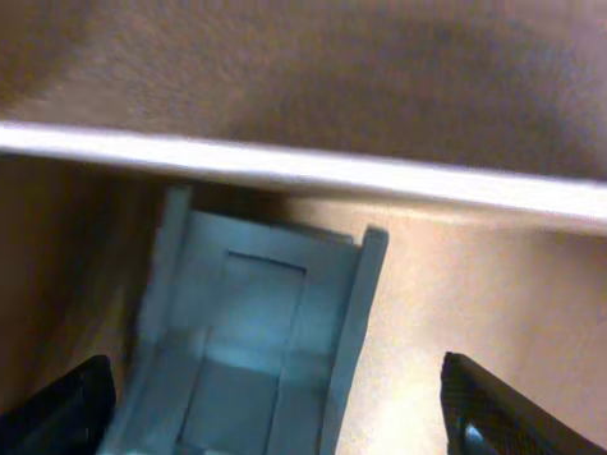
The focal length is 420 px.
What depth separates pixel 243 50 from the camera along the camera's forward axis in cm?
14.9

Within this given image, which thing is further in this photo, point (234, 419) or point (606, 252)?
point (606, 252)

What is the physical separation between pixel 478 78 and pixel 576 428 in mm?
132

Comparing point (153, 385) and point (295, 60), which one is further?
point (295, 60)

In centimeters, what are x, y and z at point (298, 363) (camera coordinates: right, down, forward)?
(-0.1, 2.9, 8.9)

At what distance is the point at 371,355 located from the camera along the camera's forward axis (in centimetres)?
15.5

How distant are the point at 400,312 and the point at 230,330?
0.084 meters

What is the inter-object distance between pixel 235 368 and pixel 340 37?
0.393 ft

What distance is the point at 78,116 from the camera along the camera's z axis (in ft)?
0.486

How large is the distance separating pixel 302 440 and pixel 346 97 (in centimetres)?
11.3

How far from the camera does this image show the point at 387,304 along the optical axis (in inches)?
6.06

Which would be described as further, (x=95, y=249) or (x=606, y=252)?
(x=606, y=252)

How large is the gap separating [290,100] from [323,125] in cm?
1.5

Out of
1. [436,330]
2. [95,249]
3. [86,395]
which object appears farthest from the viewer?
[436,330]

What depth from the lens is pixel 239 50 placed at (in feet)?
0.489

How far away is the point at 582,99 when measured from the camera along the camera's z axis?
0.505ft

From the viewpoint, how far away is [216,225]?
8.7 cm

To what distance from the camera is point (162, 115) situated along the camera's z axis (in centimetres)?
14.9

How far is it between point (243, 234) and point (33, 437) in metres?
0.051

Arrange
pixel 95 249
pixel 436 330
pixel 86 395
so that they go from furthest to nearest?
pixel 436 330, pixel 95 249, pixel 86 395

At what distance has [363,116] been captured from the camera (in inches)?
5.97

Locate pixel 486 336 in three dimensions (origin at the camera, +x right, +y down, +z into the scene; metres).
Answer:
(0.066, 0.040, 0.156)

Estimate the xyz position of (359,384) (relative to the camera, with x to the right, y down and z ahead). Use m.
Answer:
(0.020, 0.058, 0.155)
